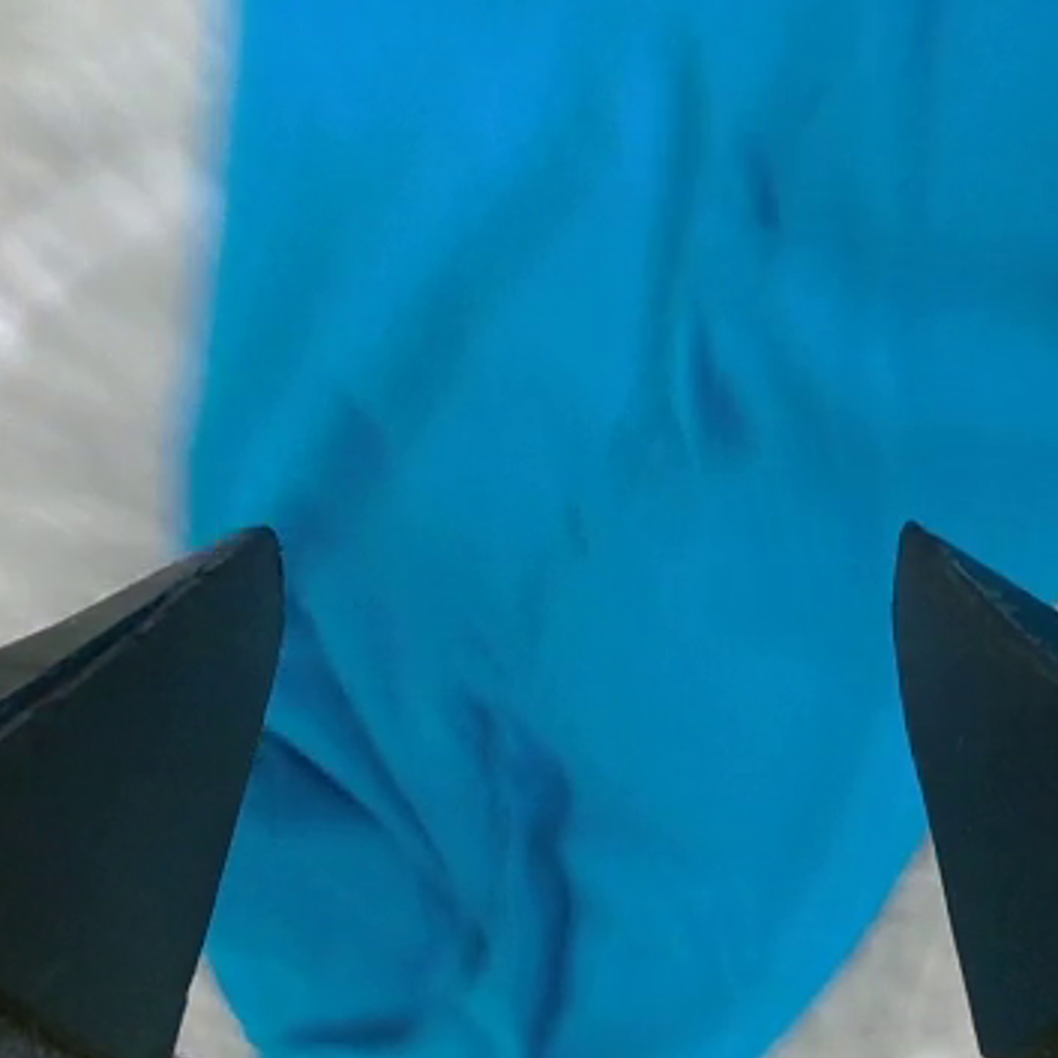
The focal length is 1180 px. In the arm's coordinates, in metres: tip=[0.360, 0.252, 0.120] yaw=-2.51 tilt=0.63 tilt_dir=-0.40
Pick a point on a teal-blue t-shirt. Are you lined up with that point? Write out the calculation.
Teal-blue t-shirt: at (777, 304)
Spot straight below the gripper: (773, 355)
Offset right in the image: about 0.000 m
Offset up in the image: about 0.010 m
Image right, in the arm's axes = (cos(yaw), sin(yaw)) = (cos(-2.51), sin(-2.51)) = (-0.807, -0.590)
Image up, in the arm's axes = (-sin(yaw), cos(yaw)) = (0.590, -0.807)
Move = offset right * image right + offset up * image up = 0.000 * (-0.807, -0.590) + 0.010 * (0.590, -0.807) = (0.006, -0.008) m
New position = tip + move = (0.360, 0.252) + (0.006, -0.008) = (0.366, 0.244) m
Distance to move = sqrt(0.006^2 + (-0.008)^2) = 0.010 m
Lined up (within 0.02 m)? 0.010 < 0.02, so yes
